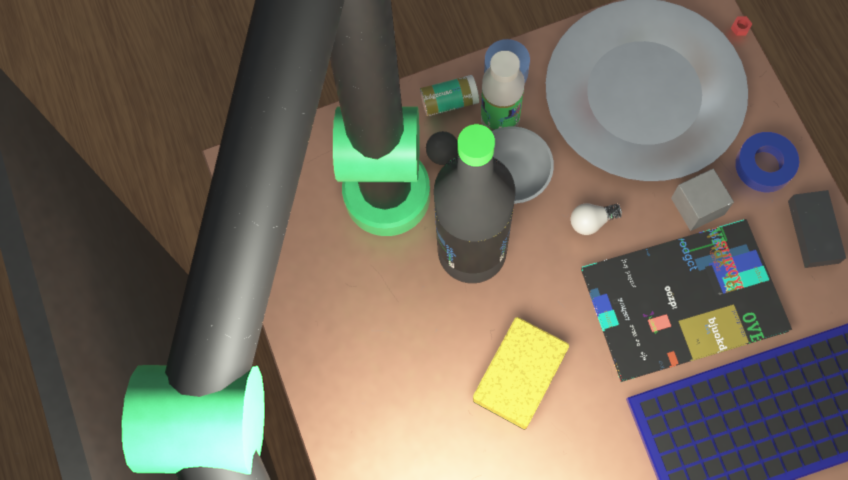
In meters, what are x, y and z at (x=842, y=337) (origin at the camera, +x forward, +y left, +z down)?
(1.075, -0.435, 0.101)

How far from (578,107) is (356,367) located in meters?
0.385

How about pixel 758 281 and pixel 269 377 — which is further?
pixel 269 377

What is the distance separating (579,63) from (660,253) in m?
0.243

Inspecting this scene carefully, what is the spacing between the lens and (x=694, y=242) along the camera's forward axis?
111.7 cm

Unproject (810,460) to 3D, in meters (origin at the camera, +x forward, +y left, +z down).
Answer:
(1.038, -0.388, 0.221)

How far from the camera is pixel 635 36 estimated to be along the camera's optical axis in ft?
3.945

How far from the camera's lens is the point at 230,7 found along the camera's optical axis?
197.0 centimetres

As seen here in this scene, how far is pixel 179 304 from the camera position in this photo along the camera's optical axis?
1383 mm

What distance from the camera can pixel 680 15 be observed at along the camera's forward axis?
1200 mm

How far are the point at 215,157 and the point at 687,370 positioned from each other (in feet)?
1.877

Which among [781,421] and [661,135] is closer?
[781,421]

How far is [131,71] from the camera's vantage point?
1935mm

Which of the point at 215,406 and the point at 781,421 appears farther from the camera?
the point at 781,421

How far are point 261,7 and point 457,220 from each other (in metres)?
0.344

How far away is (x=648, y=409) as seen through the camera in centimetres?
105.9

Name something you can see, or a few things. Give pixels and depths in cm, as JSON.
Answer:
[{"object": "bottle", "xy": [473, 209], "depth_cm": 92.7}]

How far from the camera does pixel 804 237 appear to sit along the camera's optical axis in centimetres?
110.6
